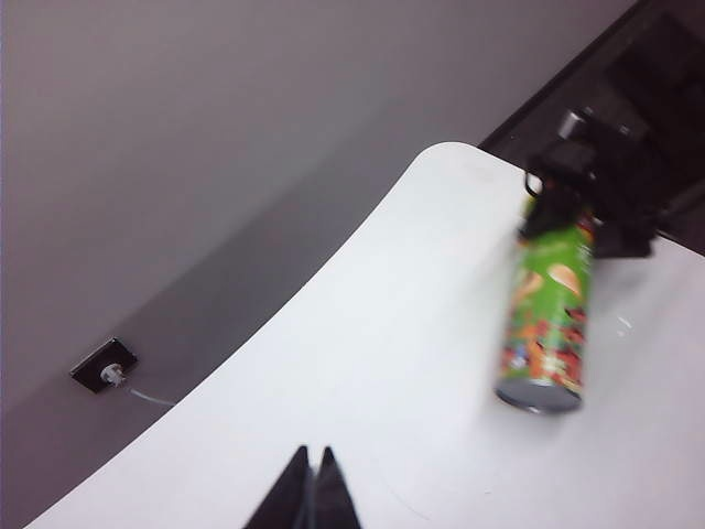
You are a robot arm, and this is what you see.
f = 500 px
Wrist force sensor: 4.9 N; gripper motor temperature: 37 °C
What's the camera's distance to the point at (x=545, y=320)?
414 millimetres
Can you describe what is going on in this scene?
A white table stands beside a grey wall that has a dark outlet with a white plug in it. On the right, a dark robotic gripper is at one end of a colorful, mostly green can. The tips of another dark gripper show at the bottom edge of the view.
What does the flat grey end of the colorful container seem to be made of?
Metal, by the look of it
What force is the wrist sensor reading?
The wrist force sensor is reading 4.9 N.
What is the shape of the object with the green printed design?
A tall cylinder
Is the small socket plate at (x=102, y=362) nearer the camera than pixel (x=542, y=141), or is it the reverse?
the small socket plate at (x=102, y=362)
